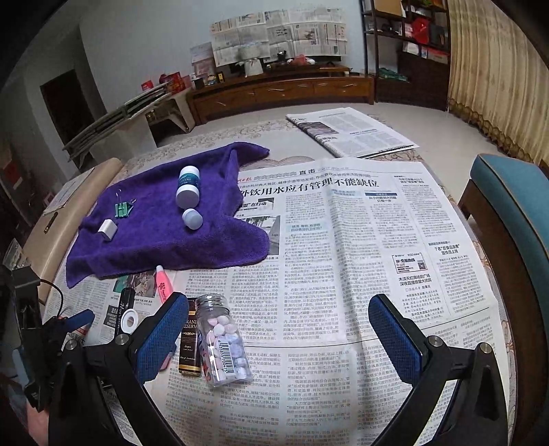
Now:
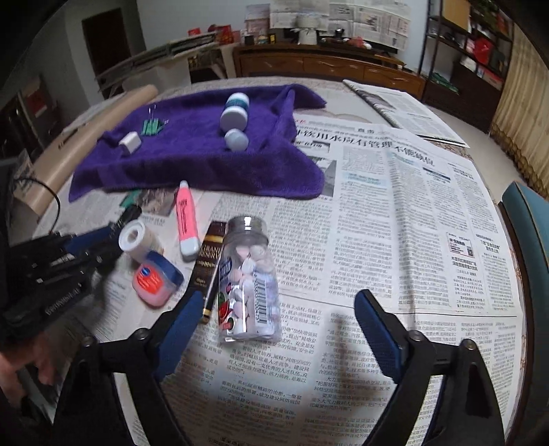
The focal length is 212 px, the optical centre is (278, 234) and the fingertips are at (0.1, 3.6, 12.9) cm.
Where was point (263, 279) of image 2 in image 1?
[229, 340]
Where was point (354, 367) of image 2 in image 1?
[315, 392]
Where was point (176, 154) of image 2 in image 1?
[146, 243]
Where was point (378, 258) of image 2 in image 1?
[323, 301]
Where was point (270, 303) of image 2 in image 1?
[238, 355]
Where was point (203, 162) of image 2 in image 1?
[168, 250]
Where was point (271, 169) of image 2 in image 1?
[221, 246]
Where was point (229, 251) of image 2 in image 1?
[201, 323]
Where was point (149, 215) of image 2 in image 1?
[139, 297]
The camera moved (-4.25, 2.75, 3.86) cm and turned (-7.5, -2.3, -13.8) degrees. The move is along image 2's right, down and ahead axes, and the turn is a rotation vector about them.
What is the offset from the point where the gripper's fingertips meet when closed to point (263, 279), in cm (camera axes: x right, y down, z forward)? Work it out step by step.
Same point in image 1: (229, 340)
Lens distortion: too large to triangulate
Estimated depth ≈ 11.9 cm
Right of the camera = (x - centre x) · depth / focal length = (263 - 278) · 11.9 / 212 = -0.8 cm
Down from the camera = (y - centre y) · depth / focal length = (279 - 234) · 11.9 / 212 = 2.5 cm
Offset = (right, down, depth) - fingertips = (-0.8, 2.5, 11.9) - (0.1, 3.6, 12.9) = (-0.9, -1.1, -1.0) cm
Between the fingers? maybe
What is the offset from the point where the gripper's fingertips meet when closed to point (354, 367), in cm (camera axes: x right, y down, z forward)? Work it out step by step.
Same point in image 1: (315, 392)
Lens distortion: too large to triangulate
Estimated depth ≈ 11.0 cm
Right of the camera ≈ 4.9 cm
Down from the camera ≈ 8.6 cm
Offset = (right, down, depth) - fingertips = (4.9, 8.6, 11.0) - (0.1, 3.6, 12.9) = (4.8, 5.0, -1.9) cm
Between the fingers? no
